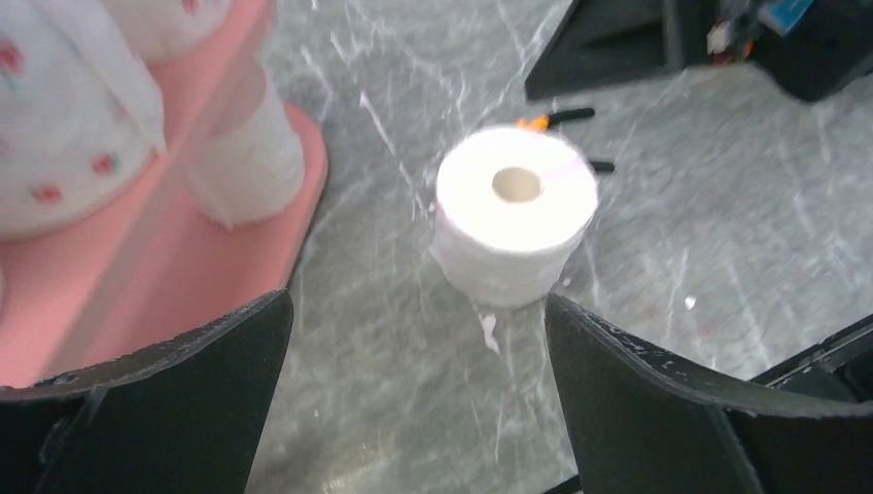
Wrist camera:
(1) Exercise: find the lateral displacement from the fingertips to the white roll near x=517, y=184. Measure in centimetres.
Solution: 6.5 centimetres right
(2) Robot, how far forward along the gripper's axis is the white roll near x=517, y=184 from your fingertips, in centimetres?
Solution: 16.5 centimetres
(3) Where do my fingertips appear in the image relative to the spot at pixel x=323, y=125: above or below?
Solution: below
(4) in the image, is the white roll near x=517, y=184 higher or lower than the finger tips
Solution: higher
